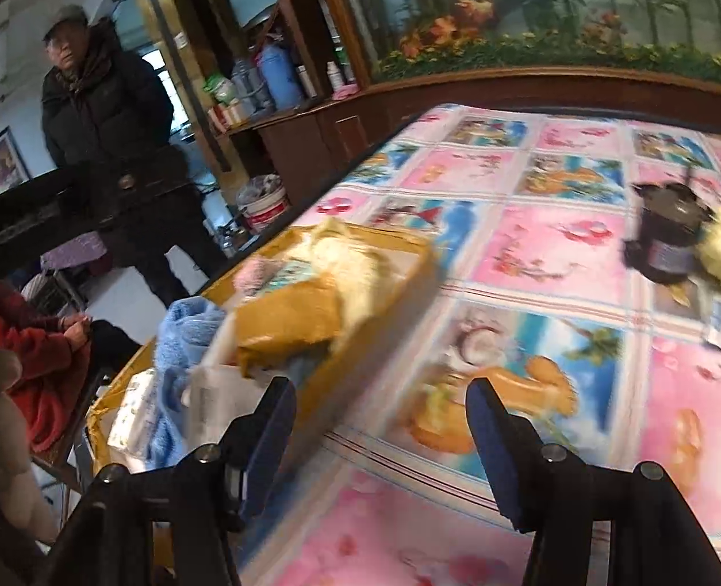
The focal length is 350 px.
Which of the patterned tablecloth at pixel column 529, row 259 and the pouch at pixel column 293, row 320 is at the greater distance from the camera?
patterned tablecloth
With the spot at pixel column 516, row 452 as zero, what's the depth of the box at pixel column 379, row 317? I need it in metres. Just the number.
0.143
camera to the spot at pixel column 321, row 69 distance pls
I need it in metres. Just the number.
1.384
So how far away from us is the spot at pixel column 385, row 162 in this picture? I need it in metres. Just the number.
0.490
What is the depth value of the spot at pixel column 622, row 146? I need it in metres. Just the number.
0.361
